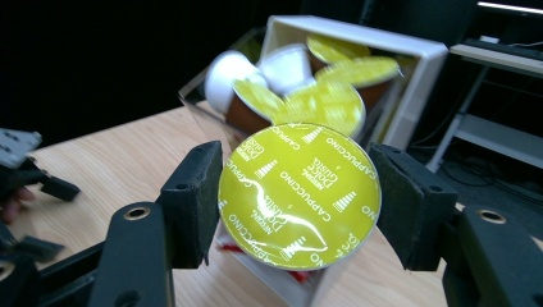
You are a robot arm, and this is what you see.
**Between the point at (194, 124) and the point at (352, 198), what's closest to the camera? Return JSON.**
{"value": "point at (352, 198)"}

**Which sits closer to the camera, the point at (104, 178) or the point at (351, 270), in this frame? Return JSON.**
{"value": "point at (351, 270)"}

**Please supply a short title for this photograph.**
Gripper Holding a Cappuccino Capsule

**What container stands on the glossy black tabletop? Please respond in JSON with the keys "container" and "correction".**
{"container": "a white-edged box holding several capsules", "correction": "The tabletop is not glossy black; it has a light wood-coloured surface."}

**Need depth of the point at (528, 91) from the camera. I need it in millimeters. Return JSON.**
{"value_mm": 1431}

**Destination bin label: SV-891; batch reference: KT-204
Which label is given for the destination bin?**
The destination bin label is SV-891.

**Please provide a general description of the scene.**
A dark gripper holds a capsule with a yellow-green lid printed with the word "CAPPUCCINO". Behind it, a white-edged box containing more capsules, some with similar lids and some white, stands on a light wood-coloured table. The background is largely dark, with part of another table or shelf visible at the right.

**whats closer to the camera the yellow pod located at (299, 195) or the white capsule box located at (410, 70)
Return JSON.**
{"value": "yellow pod"}

